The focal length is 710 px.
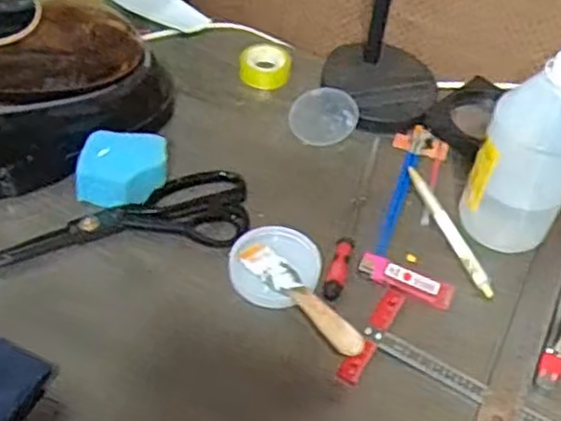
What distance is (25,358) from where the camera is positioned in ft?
1.534

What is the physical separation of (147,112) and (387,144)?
22.6cm

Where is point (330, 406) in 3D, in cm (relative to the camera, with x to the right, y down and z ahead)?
(3.5, 13.6, 49.4)

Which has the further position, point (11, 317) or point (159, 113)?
point (159, 113)

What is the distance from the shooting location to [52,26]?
60.3cm

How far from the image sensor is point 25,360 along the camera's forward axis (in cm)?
46.6

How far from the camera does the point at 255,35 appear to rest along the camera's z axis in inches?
30.03

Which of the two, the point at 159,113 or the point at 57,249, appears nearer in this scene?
the point at 57,249

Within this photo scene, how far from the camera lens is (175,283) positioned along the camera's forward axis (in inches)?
21.85

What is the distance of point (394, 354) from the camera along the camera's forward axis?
0.520m

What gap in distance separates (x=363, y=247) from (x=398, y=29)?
26.4 centimetres

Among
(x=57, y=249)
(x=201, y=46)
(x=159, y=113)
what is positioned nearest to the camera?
(x=57, y=249)

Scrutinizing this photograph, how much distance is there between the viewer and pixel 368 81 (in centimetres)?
70.6

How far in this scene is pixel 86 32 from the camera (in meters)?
0.617

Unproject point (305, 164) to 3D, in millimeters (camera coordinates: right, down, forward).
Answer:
(23, -42, 655)

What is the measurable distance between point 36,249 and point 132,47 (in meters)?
0.197

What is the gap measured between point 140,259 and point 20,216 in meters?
0.108

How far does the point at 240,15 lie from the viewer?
31.48 inches

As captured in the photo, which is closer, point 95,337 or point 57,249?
point 95,337

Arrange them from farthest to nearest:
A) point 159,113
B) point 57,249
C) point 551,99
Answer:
point 159,113, point 57,249, point 551,99

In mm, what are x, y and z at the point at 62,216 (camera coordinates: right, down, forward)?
(-182, 5, 595)

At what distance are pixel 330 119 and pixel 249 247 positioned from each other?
0.563 feet

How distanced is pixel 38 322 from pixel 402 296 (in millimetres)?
272
